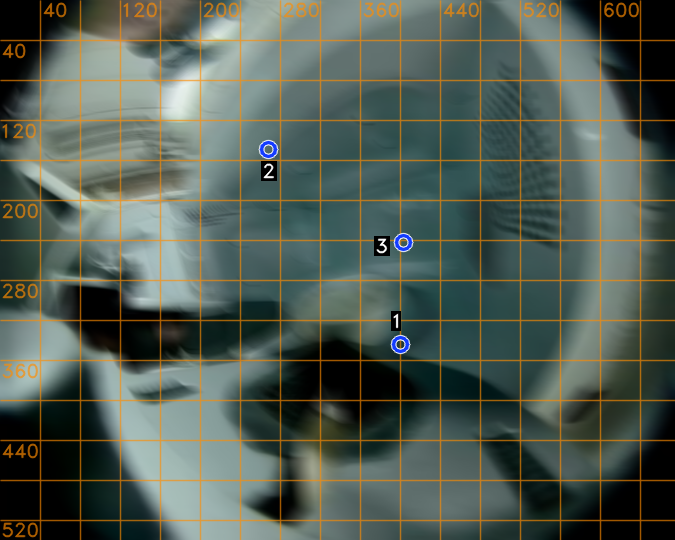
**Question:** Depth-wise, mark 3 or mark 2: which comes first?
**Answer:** Mark 2.

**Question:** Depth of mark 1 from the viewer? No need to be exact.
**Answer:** About 5 inches.

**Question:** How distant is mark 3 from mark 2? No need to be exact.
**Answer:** About 10 inches.

